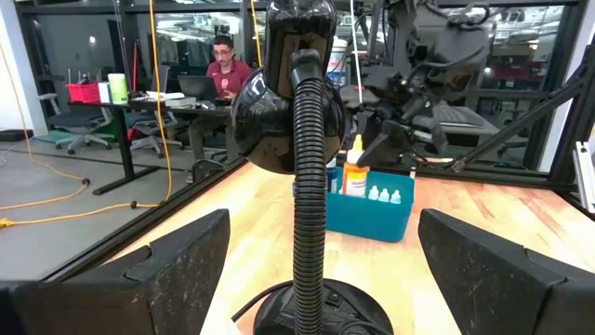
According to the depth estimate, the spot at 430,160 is 807 mm from the camera.
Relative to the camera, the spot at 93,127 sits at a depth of 3602 mm.
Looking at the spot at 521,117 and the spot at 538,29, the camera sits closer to the spot at 521,117.
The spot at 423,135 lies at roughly 410 mm from the camera.
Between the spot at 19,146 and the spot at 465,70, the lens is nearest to the spot at 465,70.
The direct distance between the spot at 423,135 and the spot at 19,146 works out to 4882 mm.
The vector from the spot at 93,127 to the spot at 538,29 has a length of 4948 mm.
